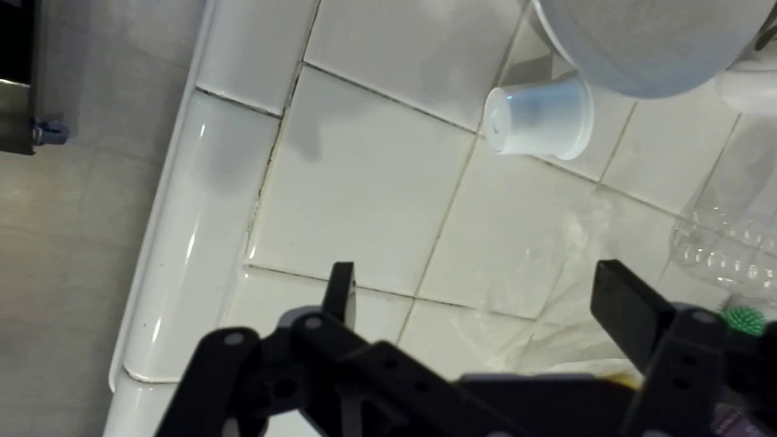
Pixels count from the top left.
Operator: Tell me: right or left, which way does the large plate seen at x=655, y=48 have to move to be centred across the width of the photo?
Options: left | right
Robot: left
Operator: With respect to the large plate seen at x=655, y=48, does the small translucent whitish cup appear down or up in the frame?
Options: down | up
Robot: down
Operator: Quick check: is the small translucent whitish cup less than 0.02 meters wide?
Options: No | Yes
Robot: No
